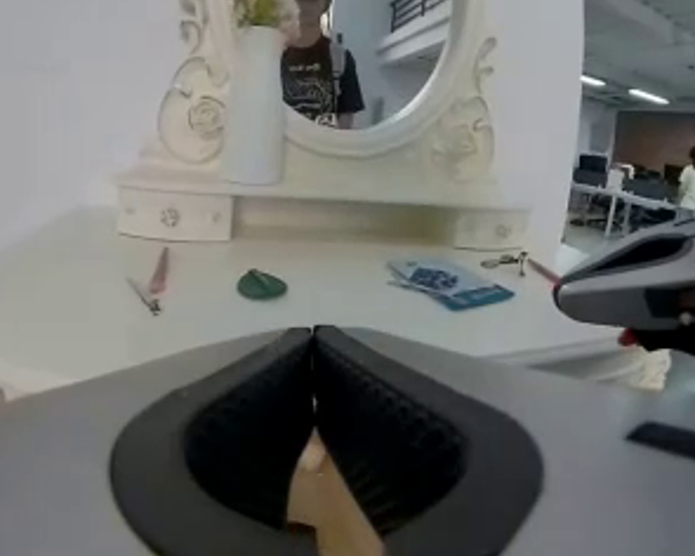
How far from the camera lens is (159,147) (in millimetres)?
519

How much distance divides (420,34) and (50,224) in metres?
0.755

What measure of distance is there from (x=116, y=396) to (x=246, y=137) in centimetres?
47.3

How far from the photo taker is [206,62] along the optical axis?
0.478 metres

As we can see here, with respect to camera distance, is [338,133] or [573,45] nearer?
[338,133]

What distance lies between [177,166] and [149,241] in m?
0.150

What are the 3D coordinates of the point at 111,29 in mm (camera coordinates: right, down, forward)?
(-416, -409, 433)

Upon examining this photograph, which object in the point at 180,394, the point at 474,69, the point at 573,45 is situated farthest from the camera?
the point at 573,45

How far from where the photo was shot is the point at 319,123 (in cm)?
57.9

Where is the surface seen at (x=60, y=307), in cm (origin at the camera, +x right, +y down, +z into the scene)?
(-26.7, 4.5, 28.6)

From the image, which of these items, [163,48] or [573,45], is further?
[573,45]

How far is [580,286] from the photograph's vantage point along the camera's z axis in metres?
0.206

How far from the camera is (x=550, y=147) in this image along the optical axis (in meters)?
0.761

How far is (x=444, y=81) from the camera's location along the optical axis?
1.997 ft

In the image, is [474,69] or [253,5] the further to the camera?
[474,69]

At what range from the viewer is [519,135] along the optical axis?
71.0 centimetres

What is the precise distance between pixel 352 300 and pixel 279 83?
1.089 feet

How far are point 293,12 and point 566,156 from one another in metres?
0.751

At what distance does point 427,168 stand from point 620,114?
6.315 m

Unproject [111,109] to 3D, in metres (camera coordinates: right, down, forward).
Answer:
(-0.419, -0.275, 0.496)

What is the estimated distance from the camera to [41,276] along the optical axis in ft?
1.049

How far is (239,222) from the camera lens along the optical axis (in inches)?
23.76

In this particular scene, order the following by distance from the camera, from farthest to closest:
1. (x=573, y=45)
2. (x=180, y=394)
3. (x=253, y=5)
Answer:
(x=573, y=45), (x=253, y=5), (x=180, y=394)
